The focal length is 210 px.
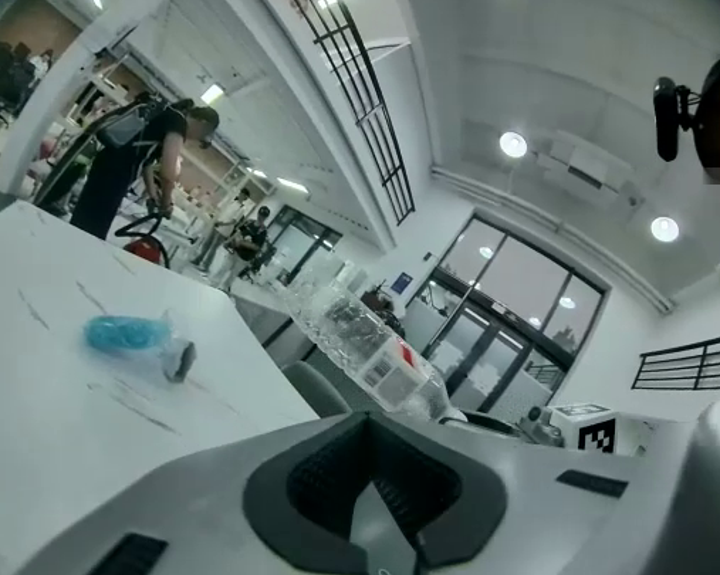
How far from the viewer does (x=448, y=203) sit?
15.950 ft

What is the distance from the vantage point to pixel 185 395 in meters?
0.245

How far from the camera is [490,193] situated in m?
4.116

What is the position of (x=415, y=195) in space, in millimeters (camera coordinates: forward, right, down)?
(4885, 1304, -2218)

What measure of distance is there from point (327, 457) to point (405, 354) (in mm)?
125

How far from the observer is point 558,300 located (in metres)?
3.489

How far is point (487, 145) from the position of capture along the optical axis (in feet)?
12.825

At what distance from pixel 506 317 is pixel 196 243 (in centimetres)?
516.7

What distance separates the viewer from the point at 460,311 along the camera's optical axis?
4.162 m

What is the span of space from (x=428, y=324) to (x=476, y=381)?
4.870 ft

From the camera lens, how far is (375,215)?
396.9 cm

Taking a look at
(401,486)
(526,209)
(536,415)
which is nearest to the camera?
(401,486)

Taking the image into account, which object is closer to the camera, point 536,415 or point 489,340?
point 536,415

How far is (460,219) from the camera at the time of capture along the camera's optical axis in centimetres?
462.1

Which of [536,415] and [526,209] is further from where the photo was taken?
[526,209]

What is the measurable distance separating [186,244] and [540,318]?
5.833 metres

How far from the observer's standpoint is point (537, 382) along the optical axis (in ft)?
10.240

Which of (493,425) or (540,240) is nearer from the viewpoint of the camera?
(493,425)

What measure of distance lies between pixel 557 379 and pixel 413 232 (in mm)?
4353

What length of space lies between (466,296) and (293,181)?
4.406 meters

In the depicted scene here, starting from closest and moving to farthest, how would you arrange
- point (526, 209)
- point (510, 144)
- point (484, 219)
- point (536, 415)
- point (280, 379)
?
1. point (536, 415)
2. point (280, 379)
3. point (510, 144)
4. point (526, 209)
5. point (484, 219)

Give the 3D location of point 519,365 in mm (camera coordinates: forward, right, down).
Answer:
(3371, 3050, 1440)

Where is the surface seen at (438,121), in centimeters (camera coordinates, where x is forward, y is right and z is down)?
(372.4, 156.5, -344.0)
